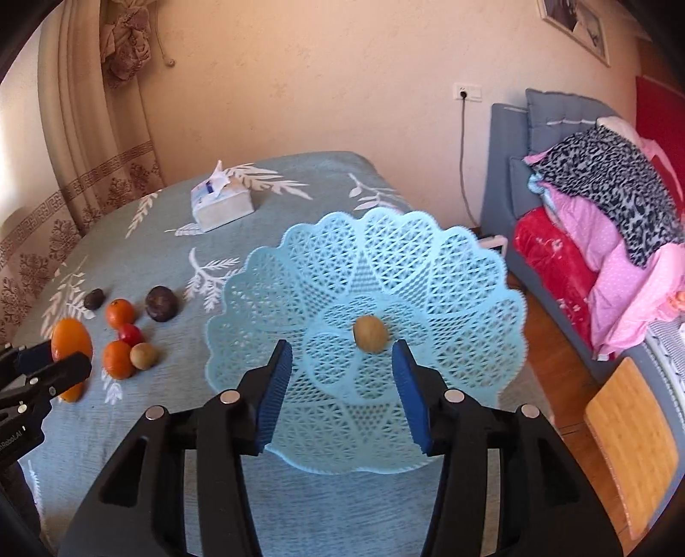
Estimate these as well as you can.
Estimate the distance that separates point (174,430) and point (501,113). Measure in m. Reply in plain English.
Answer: The distance of point (174,430) from point (501,113) is about 1.577 m.
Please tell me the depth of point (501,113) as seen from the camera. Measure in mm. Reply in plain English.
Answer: The distance between the lens and point (501,113) is 973 mm.
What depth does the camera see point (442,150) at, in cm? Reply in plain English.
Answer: From the viewpoint of this photo, point (442,150) is 115.4 cm away.
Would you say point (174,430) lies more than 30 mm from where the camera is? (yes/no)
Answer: Yes
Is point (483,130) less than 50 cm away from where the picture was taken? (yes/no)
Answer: No
